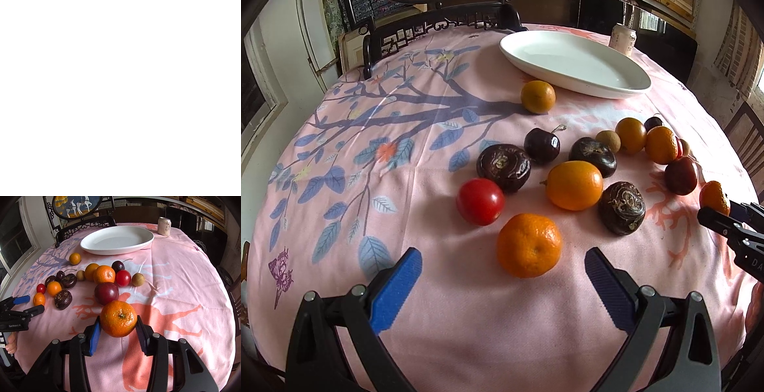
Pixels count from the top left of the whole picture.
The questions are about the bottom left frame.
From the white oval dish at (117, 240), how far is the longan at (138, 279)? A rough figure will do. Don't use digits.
Twenty-two centimetres

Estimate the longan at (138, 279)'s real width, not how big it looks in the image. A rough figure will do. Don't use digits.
Two centimetres

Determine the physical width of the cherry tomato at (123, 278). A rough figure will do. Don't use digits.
Three centimetres

